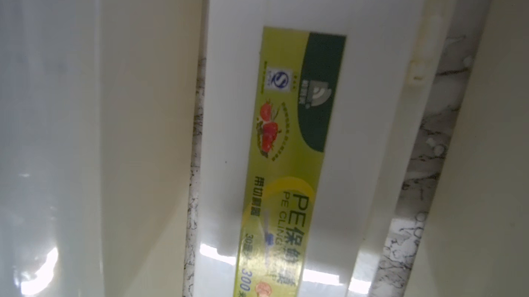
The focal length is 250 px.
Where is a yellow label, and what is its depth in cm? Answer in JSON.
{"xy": [300, 56], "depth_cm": 8.9}
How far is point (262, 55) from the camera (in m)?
0.091
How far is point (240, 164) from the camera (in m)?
0.103
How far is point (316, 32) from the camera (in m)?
0.086
